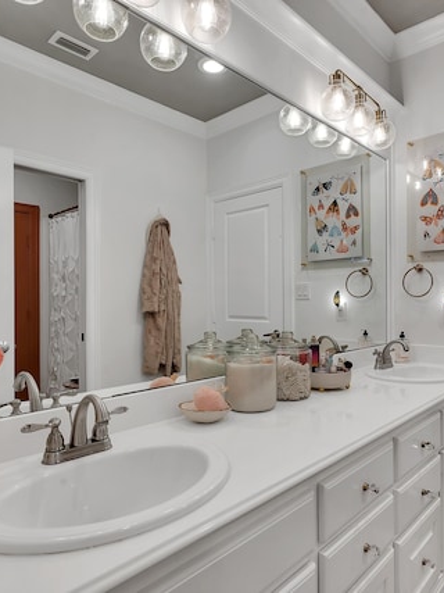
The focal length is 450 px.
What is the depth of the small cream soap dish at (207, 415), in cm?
130.3
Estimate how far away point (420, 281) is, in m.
2.436
